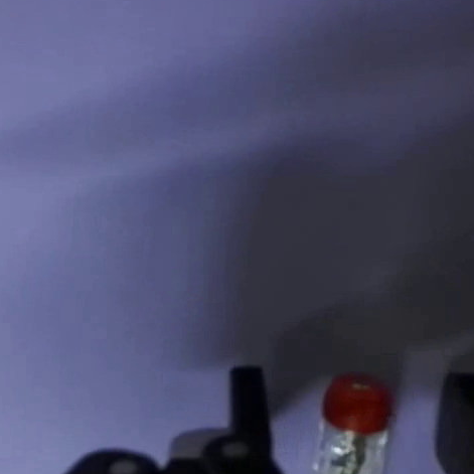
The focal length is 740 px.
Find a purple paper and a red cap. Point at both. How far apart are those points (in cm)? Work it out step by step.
Purple paper: pixel (79, 186), depth ≈ 16.7 cm
Red cap: pixel (355, 400), depth ≈ 17.3 cm
Offset across the image ≈ 8.0 cm
Depth offset = 17.3 - 16.7 = 0.6 cm
Total distance = √(offset across the image² + depth offset²) = √(8.0² + 0.6²) = 8.0 cm
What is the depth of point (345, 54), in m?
0.15
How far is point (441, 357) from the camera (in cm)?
17.6
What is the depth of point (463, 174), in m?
0.16
